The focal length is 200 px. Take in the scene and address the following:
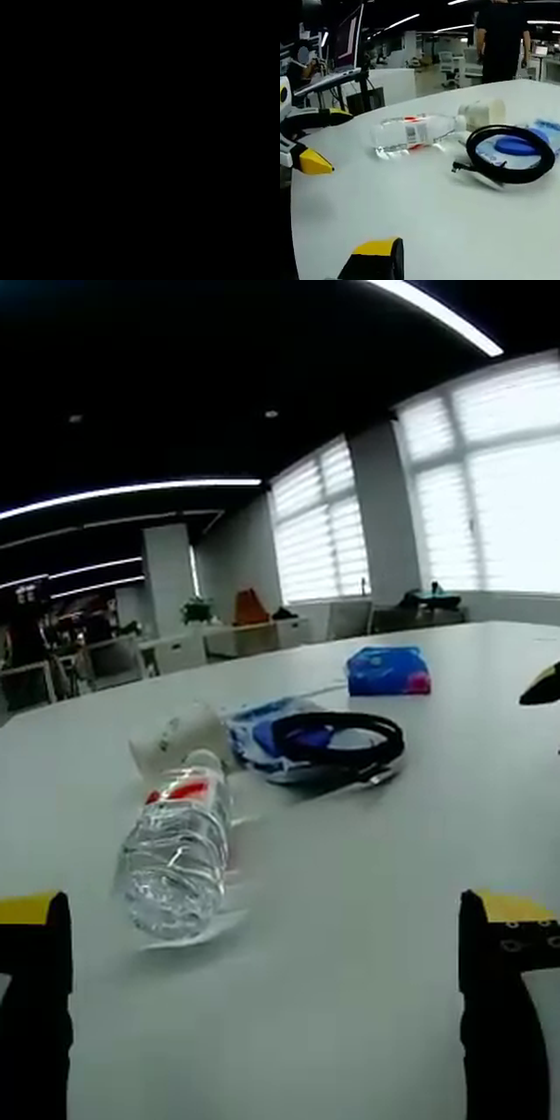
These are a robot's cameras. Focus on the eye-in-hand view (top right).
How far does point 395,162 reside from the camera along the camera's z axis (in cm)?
33.4

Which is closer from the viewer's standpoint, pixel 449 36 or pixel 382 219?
pixel 382 219

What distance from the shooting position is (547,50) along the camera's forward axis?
3046 millimetres

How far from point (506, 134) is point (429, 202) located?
0.17 meters

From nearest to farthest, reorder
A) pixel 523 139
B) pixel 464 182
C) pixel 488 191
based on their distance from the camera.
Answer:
pixel 488 191, pixel 464 182, pixel 523 139

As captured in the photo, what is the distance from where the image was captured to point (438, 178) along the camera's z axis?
0.909 ft

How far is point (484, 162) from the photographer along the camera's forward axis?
240 millimetres

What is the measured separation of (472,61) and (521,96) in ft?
10.77

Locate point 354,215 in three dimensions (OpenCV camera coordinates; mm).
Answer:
(-91, 93, 233)

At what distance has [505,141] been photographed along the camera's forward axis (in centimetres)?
30.4

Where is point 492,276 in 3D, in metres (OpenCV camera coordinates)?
(0.054, 0.120, 0.132)

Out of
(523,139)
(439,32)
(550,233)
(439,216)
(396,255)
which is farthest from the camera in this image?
(439,32)

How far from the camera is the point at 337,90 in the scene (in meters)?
1.57

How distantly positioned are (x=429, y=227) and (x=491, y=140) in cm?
19.2

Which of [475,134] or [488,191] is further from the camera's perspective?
[475,134]

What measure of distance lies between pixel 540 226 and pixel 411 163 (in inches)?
8.59

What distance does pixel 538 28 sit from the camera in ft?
10.03

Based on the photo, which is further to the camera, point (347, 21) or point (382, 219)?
point (347, 21)

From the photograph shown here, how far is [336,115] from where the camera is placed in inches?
13.47

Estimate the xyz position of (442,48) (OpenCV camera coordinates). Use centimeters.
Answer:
(50.1, -263.1, 524.2)

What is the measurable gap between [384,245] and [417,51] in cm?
583.6

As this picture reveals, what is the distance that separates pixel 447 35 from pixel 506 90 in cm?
523.9

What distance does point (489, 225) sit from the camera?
185mm
